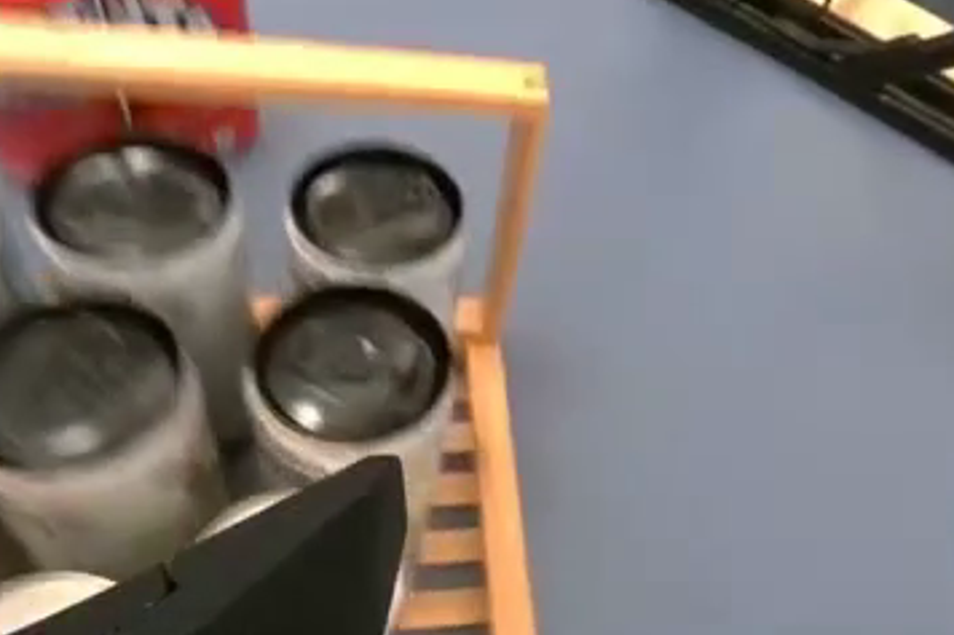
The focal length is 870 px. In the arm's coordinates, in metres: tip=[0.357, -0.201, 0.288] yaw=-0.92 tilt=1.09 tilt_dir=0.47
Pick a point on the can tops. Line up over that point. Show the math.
Can tops: pixel (81, 376)
Where the gripper would land: below the picture
Error right in the picture ≈ -0.112 m
Error up in the picture ≈ 0.079 m
Picture right, in the arm's axes = (cos(yaw), sin(yaw)) = (cos(-0.92), sin(-0.92)) = (0.606, -0.796)
Picture up, in the arm's axes = (-sin(yaw), cos(yaw)) = (0.796, 0.606)
Move = error right × picture right + error up × picture up = -0.112 × (0.606, -0.796) + 0.079 × (0.796, 0.606) = (-0.005, 0.137) m
Goal = tip + move = (0.357, -0.201) + (-0.005, 0.137) = (0.352, -0.064) m
Length of the move = √((-0.005)² + 0.137²) = 0.137 m
Already lined up (within 0.02 m)? 0.137 ≥ 0.02, so no
